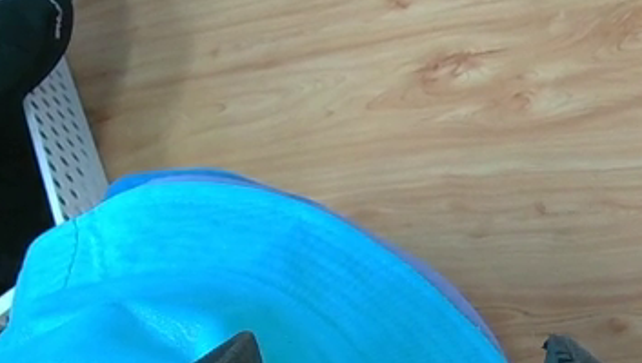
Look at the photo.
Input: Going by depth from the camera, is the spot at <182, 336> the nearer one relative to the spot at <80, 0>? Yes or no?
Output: yes
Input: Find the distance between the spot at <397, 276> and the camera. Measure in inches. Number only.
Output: 11.5
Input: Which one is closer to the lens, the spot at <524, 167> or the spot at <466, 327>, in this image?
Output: spot at <466, 327>
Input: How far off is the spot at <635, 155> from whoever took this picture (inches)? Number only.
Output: 17.0
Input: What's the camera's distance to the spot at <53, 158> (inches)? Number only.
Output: 21.0
